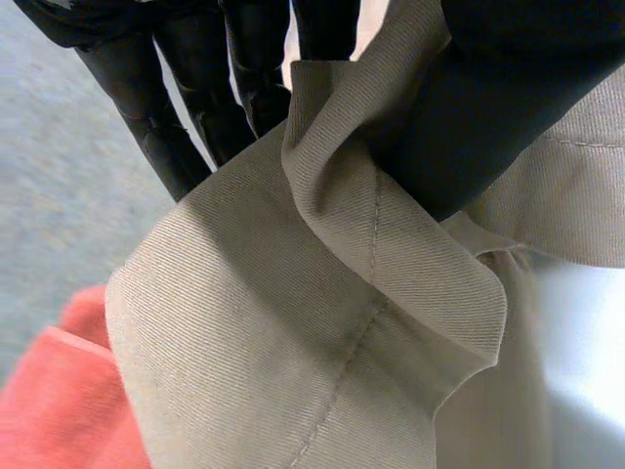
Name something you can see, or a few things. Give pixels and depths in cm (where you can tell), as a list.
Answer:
- orange towel (59, 392): 26.7 cm
- beige cloth (293, 343)

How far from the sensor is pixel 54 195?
56.2 centimetres

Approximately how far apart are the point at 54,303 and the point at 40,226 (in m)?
0.126

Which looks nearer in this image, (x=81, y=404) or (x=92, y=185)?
(x=81, y=404)

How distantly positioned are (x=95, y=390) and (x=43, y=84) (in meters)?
0.463

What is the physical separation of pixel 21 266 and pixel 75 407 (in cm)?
41.5

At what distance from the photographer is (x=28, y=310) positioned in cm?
58.5

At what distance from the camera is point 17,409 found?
0.869ft

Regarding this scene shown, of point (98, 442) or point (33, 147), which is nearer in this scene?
point (98, 442)

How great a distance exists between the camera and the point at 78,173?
0.569 m

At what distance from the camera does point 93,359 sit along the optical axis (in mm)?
280

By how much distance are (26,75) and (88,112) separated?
0.265 feet

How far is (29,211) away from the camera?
554mm

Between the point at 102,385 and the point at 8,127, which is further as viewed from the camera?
the point at 8,127

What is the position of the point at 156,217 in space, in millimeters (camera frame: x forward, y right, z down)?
(634, -260, -34)

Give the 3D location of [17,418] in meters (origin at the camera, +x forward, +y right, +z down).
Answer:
(0.260, -0.202, 0.124)

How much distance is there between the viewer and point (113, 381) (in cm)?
27.7

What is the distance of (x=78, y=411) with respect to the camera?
0.855 feet
